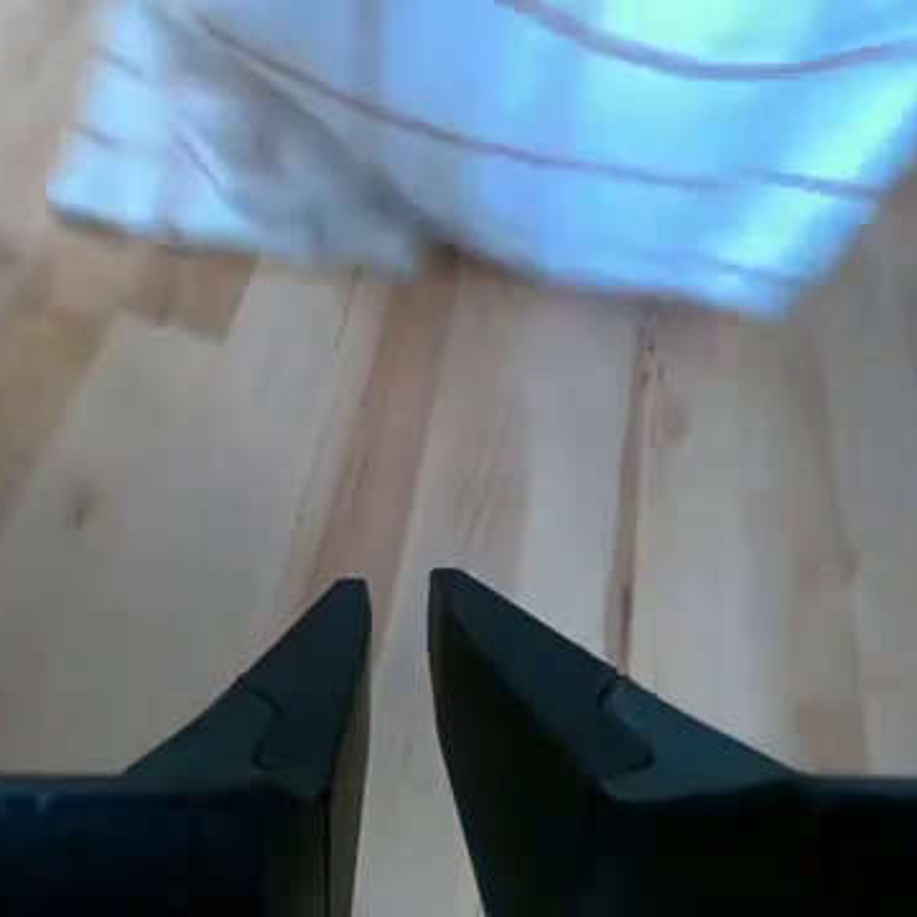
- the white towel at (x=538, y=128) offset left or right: 6.4cm to the right.
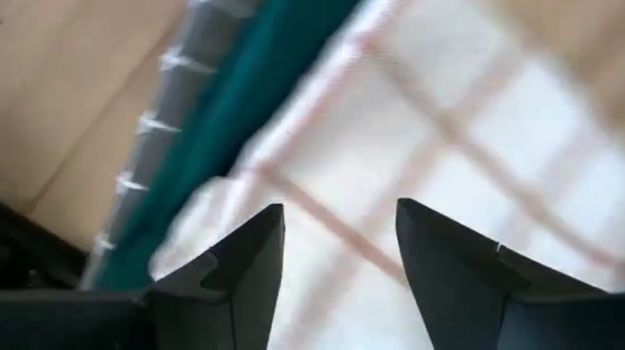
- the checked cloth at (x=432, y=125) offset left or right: 7.3cm to the right.
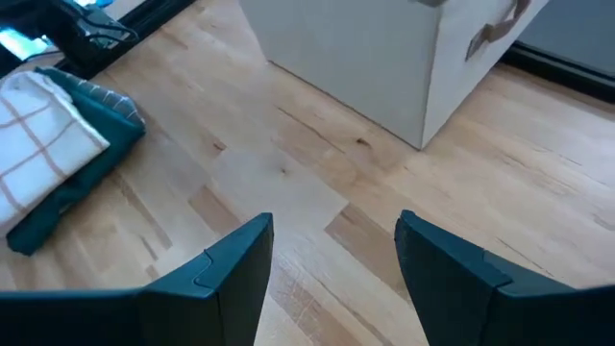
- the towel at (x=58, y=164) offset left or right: 33.0cm to the left.
